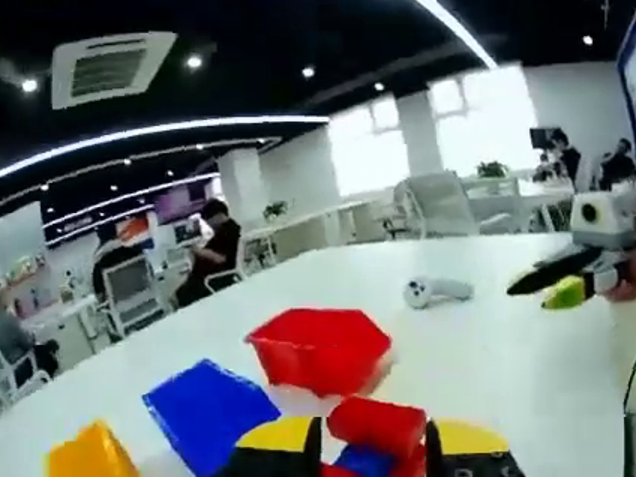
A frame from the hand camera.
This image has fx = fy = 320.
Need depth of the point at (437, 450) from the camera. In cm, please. It's roughly 7.4 cm from the lens.
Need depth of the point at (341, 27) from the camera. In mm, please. Somewhere near 2784 mm.
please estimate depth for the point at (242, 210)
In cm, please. 602.9 cm.
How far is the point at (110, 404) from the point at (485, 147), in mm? Around 4932 mm.
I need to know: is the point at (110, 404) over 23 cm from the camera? yes
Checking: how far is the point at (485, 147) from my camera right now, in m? 4.105 m.
